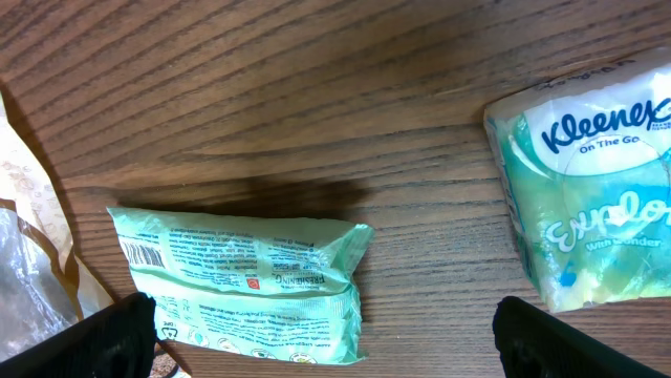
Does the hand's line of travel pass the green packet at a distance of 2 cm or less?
no
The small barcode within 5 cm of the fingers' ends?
no
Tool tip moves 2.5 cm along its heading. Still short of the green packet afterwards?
yes
